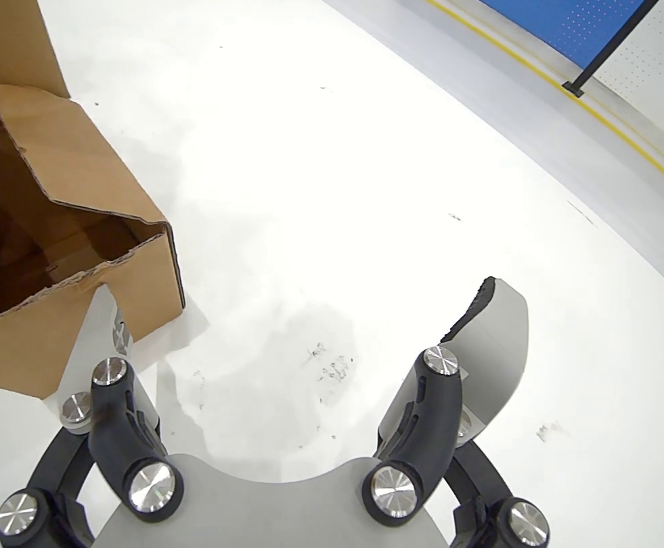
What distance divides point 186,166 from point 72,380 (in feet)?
0.617

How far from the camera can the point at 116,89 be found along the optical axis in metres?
0.244

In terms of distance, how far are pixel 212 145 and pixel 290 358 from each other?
17.5 cm

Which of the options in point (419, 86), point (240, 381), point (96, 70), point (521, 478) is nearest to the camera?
point (240, 381)

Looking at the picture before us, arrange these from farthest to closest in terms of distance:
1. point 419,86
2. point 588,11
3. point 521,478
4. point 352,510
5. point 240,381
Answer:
1. point 588,11
2. point 419,86
3. point 521,478
4. point 240,381
5. point 352,510

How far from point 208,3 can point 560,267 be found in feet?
1.479

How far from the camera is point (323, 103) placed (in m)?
0.304

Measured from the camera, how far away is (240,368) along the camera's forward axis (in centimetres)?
17.4

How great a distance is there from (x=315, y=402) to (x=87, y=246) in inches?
6.35

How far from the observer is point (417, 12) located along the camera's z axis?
6.664 ft

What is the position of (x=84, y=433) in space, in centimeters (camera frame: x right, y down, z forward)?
(-6.2, 4.0, 7.2)

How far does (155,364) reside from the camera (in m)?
0.161

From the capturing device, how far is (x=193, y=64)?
0.284 m

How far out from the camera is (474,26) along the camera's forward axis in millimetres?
2149

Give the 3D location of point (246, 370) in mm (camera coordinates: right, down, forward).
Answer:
(-50, 55, 174)

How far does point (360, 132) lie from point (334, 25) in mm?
192

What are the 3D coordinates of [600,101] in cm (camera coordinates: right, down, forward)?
(158.8, -101.3, 200.8)

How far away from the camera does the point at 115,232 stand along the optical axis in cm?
18.1

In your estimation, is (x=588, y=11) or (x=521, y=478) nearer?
(x=521, y=478)

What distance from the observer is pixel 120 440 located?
64 millimetres

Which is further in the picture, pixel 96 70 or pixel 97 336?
pixel 96 70

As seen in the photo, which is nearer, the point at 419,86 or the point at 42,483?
the point at 42,483

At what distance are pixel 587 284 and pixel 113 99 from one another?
420mm
